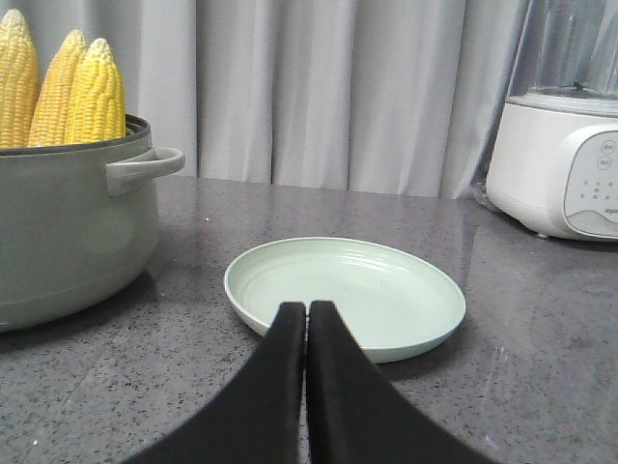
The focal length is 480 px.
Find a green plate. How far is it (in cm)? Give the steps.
Location: (406, 300)
Edges: (228, 267), (460, 324)
Apparent size = sqrt((460 - 228)^2 + (324 - 267)^2) = 239 px
True size: about 19.5 cm
Distance from the camera = focal length * true size / apparent size = 480 * 19.5 / 239 = 39.2 cm
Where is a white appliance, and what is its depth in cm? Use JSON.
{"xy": [570, 165], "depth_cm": 58.4}
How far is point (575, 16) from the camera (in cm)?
66.7
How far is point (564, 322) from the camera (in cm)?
43.6
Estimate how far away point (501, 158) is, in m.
0.703
